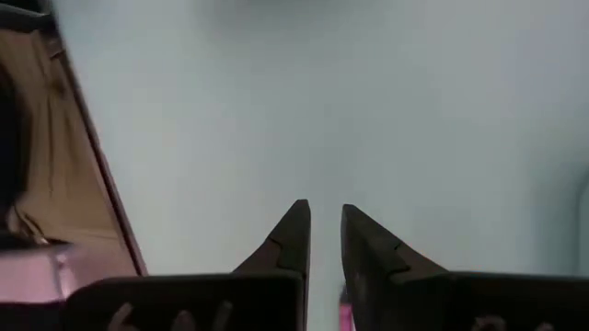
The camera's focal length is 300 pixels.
[INFO] the point at (x=542, y=70) z-depth (centimetres): 15.3
[INFO] camera range gap the point at (x=558, y=56) over the point at (x=538, y=290) (centimetres): 11.4
[INFO] viewer distance to the point at (x=451, y=188) (centimetres): 17.4
[INFO] distant one of the point at (x=352, y=268), the point at (x=475, y=240): point at (x=475, y=240)
[INFO] range to the point at (x=542, y=64) (centimetres): 15.2
